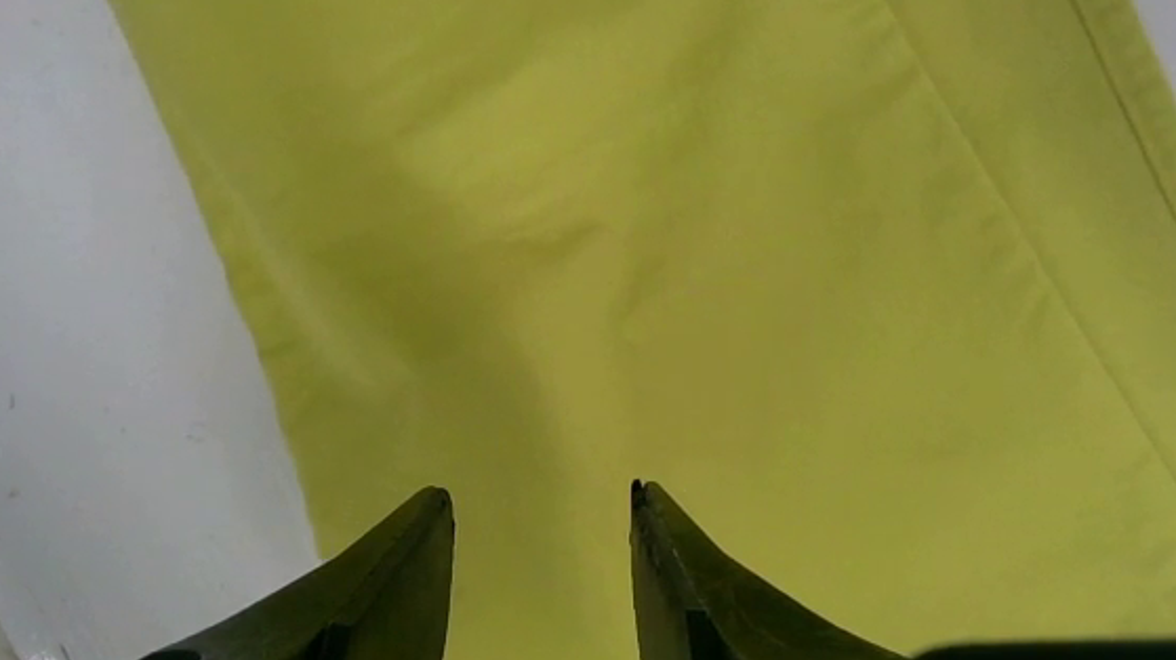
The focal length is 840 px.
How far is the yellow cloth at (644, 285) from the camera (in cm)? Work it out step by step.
True size ≈ 26.0 cm
Edges: (282, 416), (1169, 96)
Size in pixels = √((1169 − 282)² + (416 − 96)²) = 943 px
Depth = focal length × true size / size in pixels = 840 × 26.0 / 943 = 23.2 cm
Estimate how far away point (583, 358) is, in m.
0.24
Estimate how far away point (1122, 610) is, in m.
0.23
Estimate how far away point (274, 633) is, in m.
0.08
